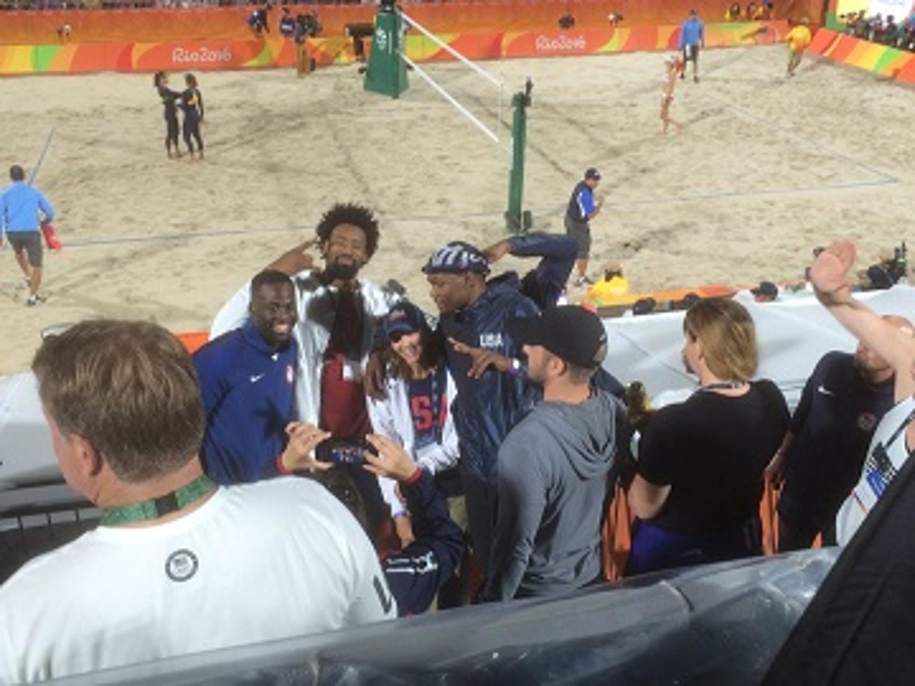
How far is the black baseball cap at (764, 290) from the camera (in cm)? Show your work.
Endpoints: (750, 290), (778, 290)
Real size ≈ 22.1 cm
Apparent size = 778 - 750 = 28 px
Focal length ≈ 1030 px
Depth = focal length × real size / apparent size = 1030 × 22.1 / 28 = 813.0 cm
